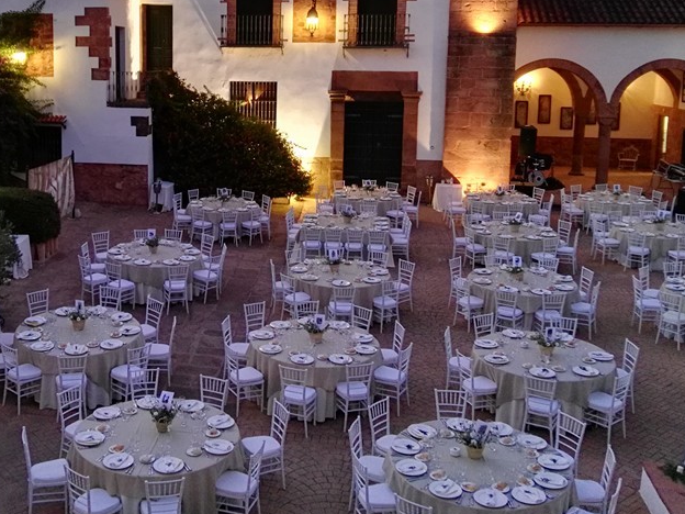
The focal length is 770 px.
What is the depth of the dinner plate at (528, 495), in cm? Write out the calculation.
Edges: (510, 495), (546, 495)
True size ≈ 29.7 cm
Apparent size = 546 - 510 = 36 px
Depth = focal length · true size / apparent size = 770 · 29.7 / 36 = 635.2 cm
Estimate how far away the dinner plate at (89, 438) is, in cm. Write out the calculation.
Edges: (73, 438), (104, 438)
True size ≈ 29.6 cm
Apparent size = 104 - 73 = 31 px
Depth = focal length · true size / apparent size = 770 · 29.6 / 31 = 735.2 cm
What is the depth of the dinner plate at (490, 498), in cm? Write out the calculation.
Edges: (472, 498), (508, 498)
True size ≈ 29.5 cm
Apparent size = 508 - 472 = 36 px
Depth = focal length · true size / apparent size = 770 · 29.5 / 36 = 631.0 cm
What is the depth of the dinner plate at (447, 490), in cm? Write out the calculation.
Edges: (428, 489), (462, 489)
True size ≈ 29.0 cm
Apparent size = 462 - 428 = 34 px
Depth = focal length · true size / apparent size = 770 · 29.0 / 34 = 656.8 cm
